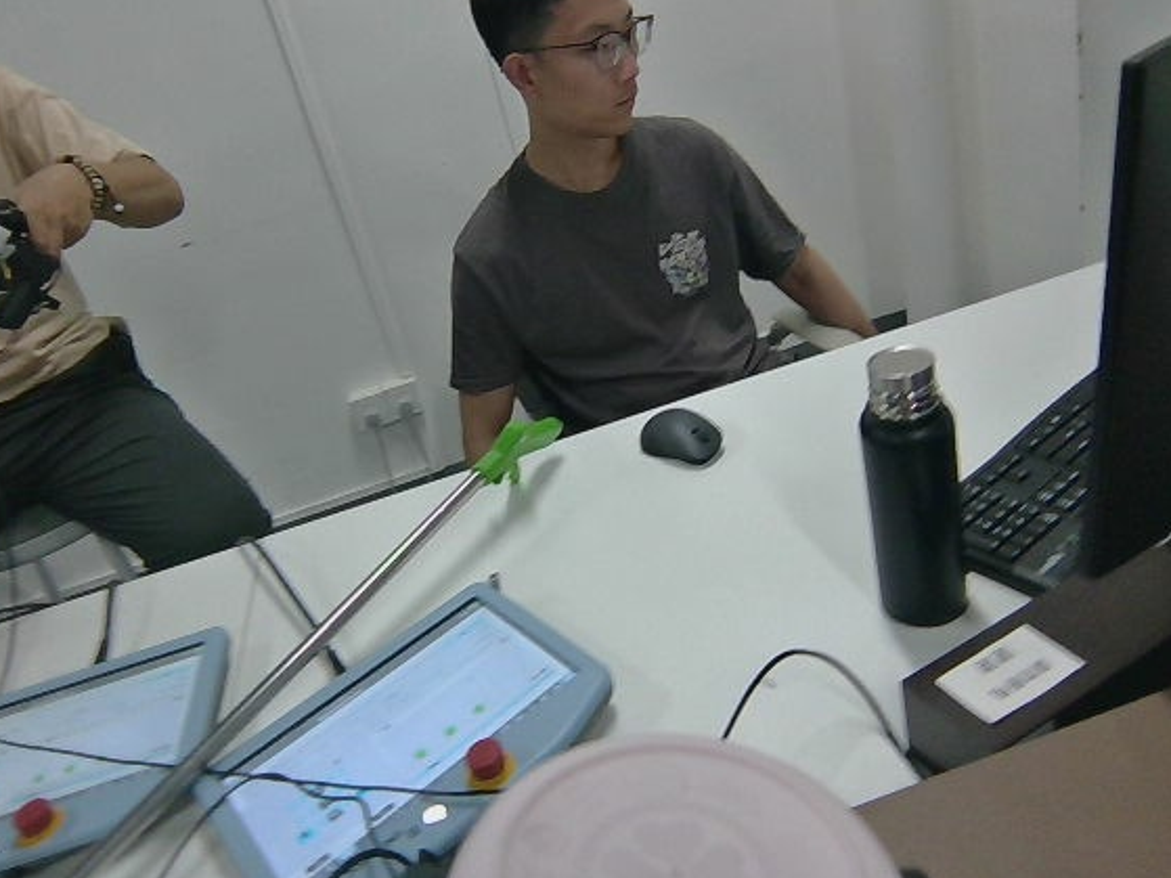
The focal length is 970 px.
(1) I want to know how far the black bottle at <908, 441> is from the camera. Measure in cm. Answer in a sentence.
Solution: The depth is 74.5 cm.
(2) Longest side of the black bottle at <908, 441> — how long in cm? Tell me briefly.
Solution: Around 23.4 cm, longest side.
(3) Width across the black bottle at <908, 441>, please. Measure in cm. Tell me briefly.
Solution: Around 7.0 cm, I'd say.
